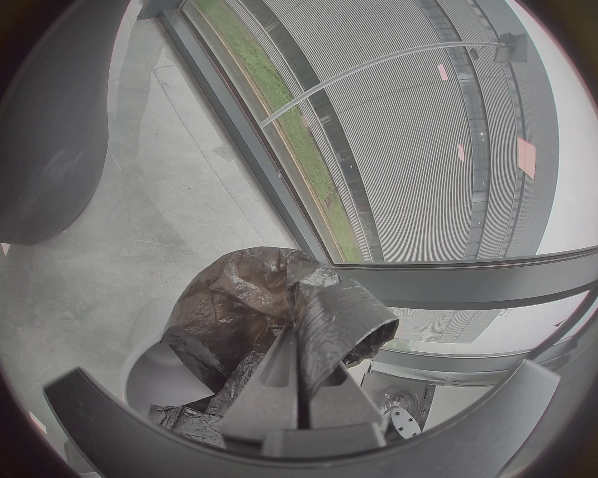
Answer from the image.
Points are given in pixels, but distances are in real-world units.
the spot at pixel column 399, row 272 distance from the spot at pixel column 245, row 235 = 0.602 m
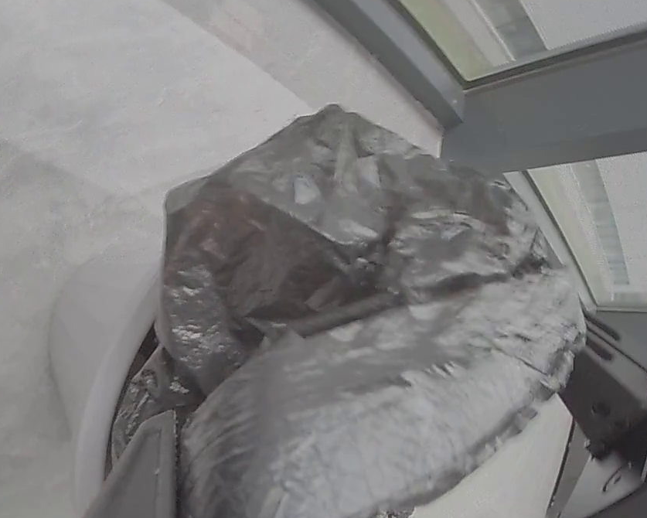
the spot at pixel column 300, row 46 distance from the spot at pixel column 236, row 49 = 0.103 m
